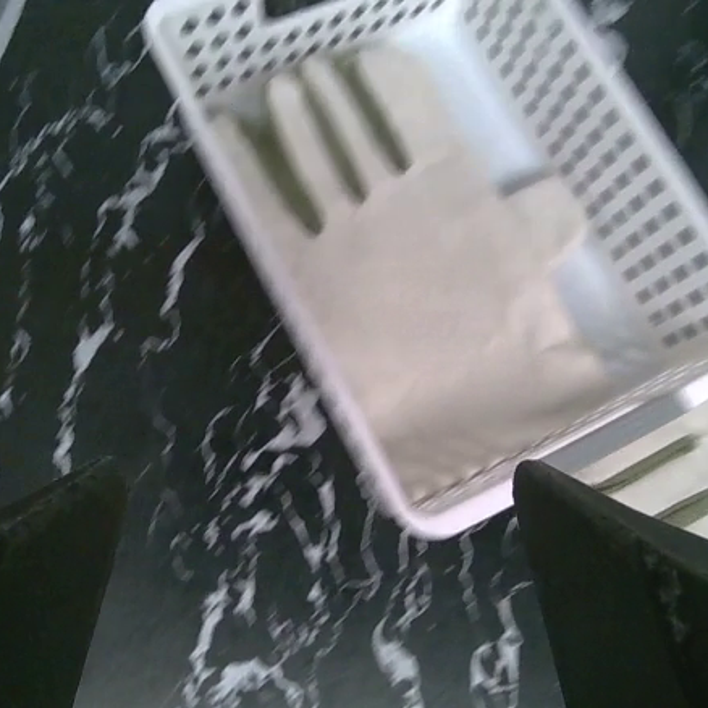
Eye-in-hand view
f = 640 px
Query: Left or right: where is the basket at (660, 290) relative to the jaws? Answer in JSON.
Result: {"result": "right"}
Query: Does the TCP fall short of the basket at (660, 290) after 0.12 m along its heading? Answer in JSON.
Result: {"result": true}
